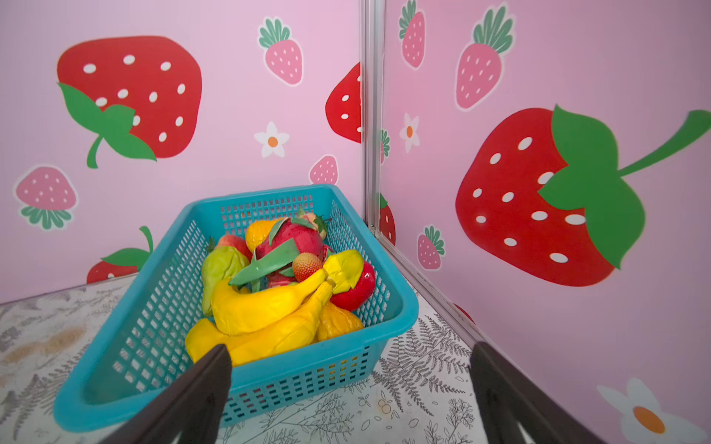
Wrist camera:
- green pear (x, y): column 219, row 269
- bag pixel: not found
